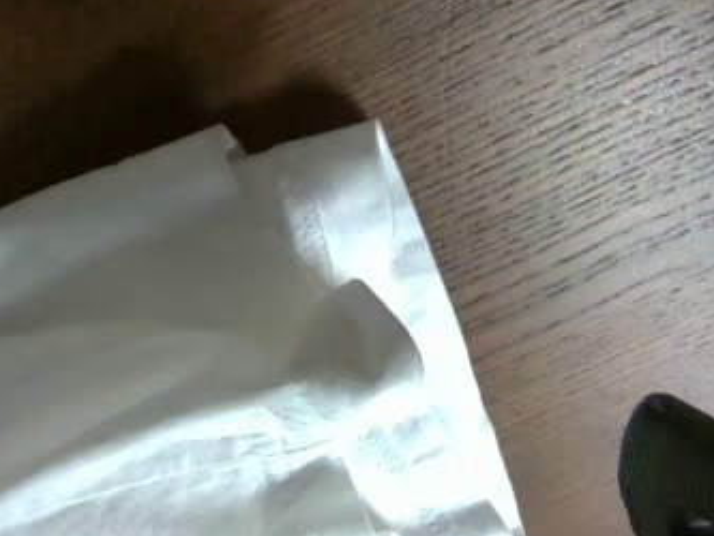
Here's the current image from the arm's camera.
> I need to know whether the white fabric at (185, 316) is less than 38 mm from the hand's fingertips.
nope
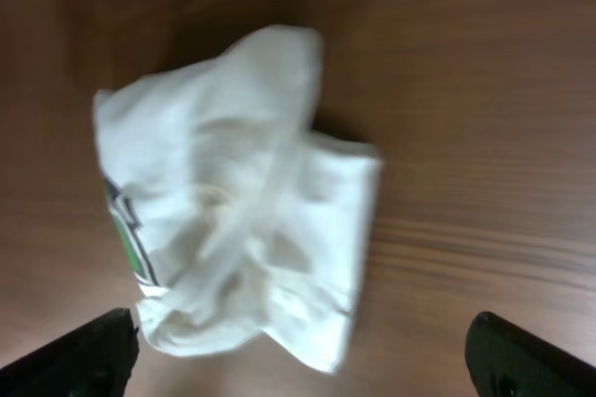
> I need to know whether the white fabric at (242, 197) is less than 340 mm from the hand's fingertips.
yep
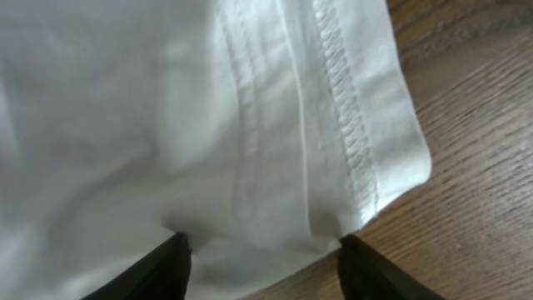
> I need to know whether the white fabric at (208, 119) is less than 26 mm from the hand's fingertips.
nope
